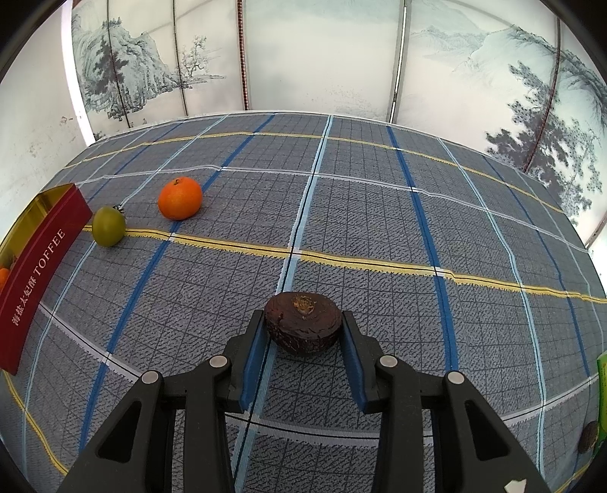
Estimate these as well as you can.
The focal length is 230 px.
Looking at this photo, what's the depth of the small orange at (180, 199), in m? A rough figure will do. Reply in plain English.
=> Looking through the camera, the small orange at (180, 199) is about 0.17 m away.
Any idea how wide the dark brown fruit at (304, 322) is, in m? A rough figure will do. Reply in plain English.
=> From the image, the width of the dark brown fruit at (304, 322) is estimated at 0.03 m.
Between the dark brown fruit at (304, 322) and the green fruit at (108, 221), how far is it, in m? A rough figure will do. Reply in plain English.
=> The distance from the green fruit at (108, 221) to the dark brown fruit at (304, 322) is 0.18 m.
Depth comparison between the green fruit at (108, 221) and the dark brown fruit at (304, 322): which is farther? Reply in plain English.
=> Seen from the camera, of the green fruit at (108, 221) and the dark brown fruit at (304, 322) the further one is the green fruit.
